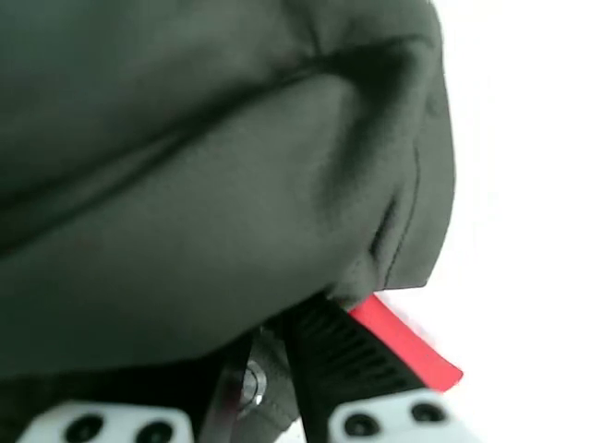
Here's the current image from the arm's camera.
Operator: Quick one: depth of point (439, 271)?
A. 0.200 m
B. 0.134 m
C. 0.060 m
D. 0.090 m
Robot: B
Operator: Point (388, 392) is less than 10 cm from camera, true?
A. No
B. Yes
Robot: B
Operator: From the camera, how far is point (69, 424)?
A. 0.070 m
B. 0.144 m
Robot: A
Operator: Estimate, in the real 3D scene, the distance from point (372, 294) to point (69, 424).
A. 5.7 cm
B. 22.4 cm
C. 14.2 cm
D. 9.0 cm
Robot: D
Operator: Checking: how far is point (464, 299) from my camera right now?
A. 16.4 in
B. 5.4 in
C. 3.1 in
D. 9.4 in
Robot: B
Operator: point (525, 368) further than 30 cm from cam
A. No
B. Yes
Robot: A
